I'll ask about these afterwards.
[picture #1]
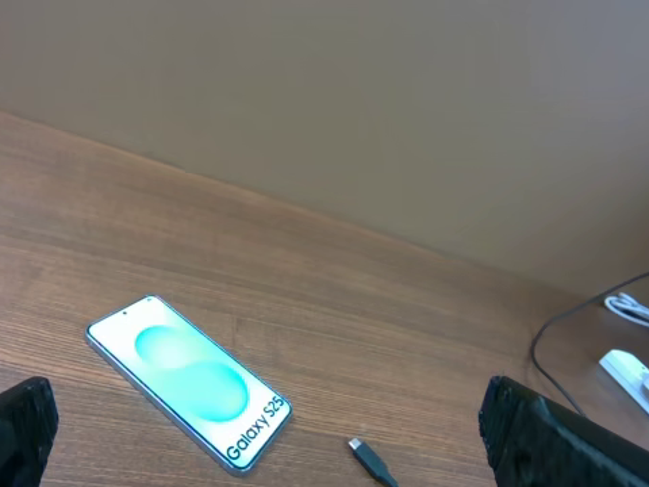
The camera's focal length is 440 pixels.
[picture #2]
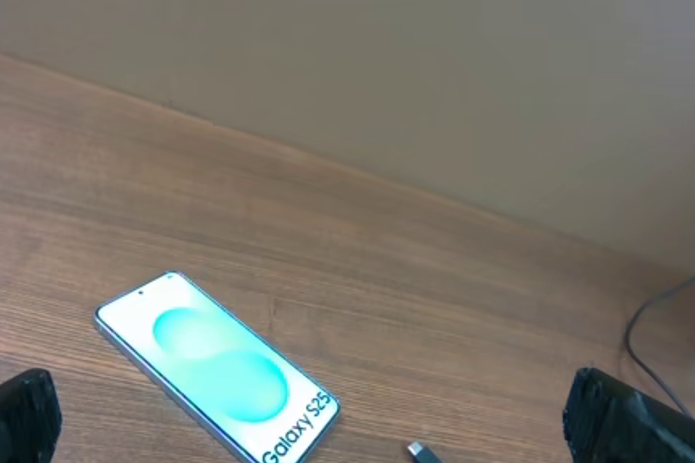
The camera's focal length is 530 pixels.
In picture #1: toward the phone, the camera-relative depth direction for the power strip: closer
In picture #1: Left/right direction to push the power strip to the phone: left.
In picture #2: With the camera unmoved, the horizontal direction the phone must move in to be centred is right.
